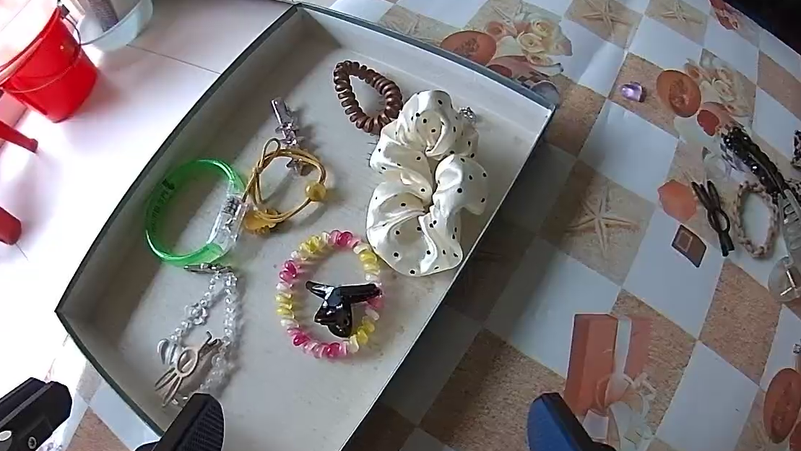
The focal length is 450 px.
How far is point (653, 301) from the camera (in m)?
0.235
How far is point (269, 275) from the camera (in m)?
0.268
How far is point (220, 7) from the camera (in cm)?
115.2
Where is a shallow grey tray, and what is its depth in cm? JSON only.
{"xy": [291, 407], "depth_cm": 24.8}
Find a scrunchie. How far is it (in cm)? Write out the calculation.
Pixel: (423, 152)
Endpoints: (423, 274), (433, 90)
Apparent size = √((433 - 423)² + (274 - 90)²) = 184 px
Real size ≈ 10.1 cm
Distance from the camera = focal length · real size / apparent size = 450 · 10.1 / 184 = 24.7 cm
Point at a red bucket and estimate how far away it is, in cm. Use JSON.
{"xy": [50, 74], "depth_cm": 99.1}
